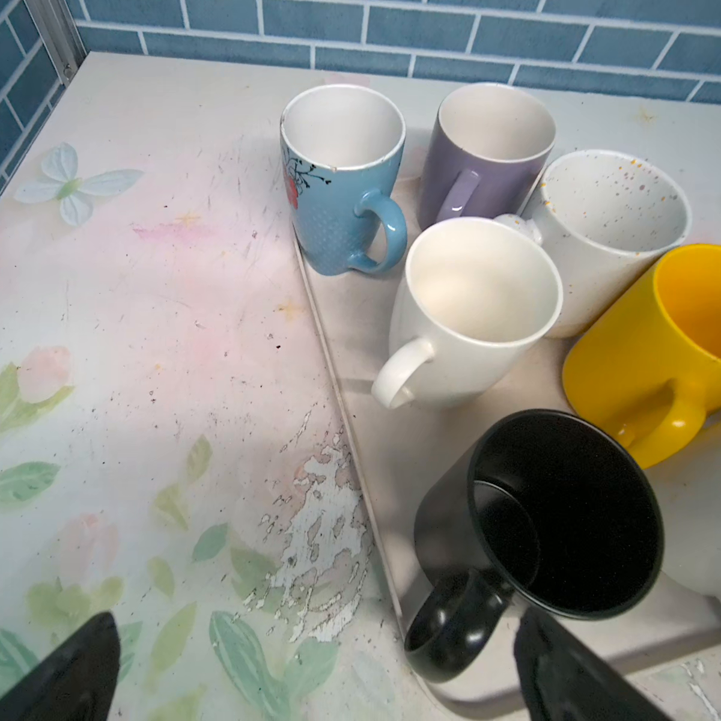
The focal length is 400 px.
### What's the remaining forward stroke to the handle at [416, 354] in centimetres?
roughly 13.2 cm

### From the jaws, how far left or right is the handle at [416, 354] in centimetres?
right 5.1 cm

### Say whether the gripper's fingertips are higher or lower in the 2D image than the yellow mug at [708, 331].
lower

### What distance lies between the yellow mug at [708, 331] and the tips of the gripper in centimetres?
roughly 30.9 cm

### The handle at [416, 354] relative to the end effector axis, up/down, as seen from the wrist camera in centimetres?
up 0.6 cm

